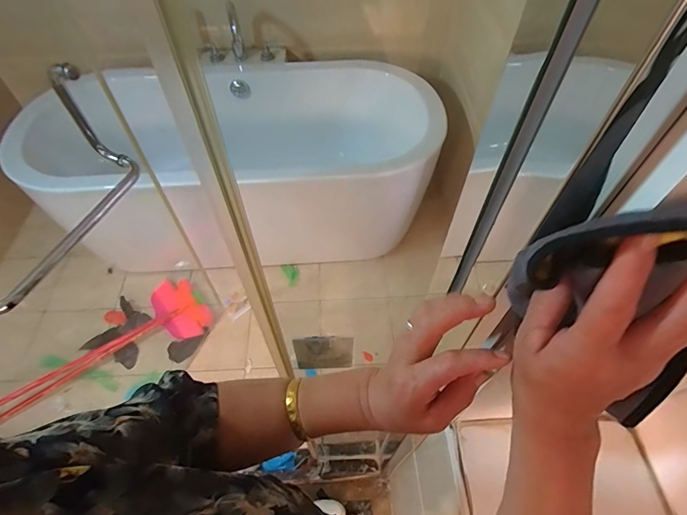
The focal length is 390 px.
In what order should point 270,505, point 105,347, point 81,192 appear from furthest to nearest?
point 105,347 > point 81,192 > point 270,505

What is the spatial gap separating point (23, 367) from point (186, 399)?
5.477 ft

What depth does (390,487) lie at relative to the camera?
1.285 meters

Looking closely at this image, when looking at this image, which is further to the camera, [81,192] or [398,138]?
[398,138]

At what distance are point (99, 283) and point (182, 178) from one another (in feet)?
2.445

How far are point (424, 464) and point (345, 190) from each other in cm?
103.0

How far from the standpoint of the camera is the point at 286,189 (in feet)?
4.912

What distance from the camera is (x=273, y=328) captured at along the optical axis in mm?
444

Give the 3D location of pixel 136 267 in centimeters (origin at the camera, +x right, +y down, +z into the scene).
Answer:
(-99.8, 4.7, 188.9)

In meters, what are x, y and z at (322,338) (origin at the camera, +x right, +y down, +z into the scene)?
(-0.027, 0.104, 0.503)

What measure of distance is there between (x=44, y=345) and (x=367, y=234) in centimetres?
140.2

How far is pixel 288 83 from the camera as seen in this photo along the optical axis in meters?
1.661

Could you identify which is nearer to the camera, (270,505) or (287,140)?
(270,505)

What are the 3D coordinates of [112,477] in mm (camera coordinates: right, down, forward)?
(-137, 130, 231)

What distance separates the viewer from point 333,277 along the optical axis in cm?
180.2

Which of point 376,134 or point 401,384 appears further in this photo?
point 376,134

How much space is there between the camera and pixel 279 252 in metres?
1.710

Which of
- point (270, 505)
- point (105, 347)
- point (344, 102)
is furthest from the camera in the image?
point (344, 102)

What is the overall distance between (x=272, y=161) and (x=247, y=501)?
1.768m

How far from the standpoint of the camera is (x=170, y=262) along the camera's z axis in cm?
188.6

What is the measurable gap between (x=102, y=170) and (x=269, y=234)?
62.4 centimetres

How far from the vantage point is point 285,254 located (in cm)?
172.0

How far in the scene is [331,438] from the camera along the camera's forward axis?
49.71 inches
